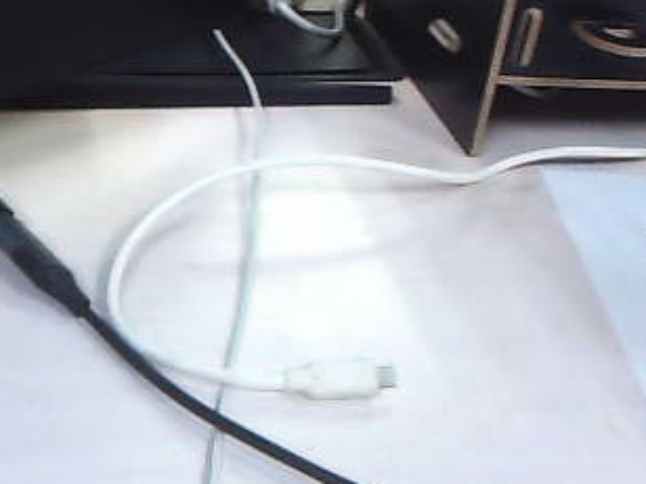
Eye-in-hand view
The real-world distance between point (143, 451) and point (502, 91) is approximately 13.4 inches.
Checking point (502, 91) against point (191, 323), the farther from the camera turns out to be point (502, 91).
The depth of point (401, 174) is 18.7 inches.
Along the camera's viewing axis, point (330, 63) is 22.4 inches out.
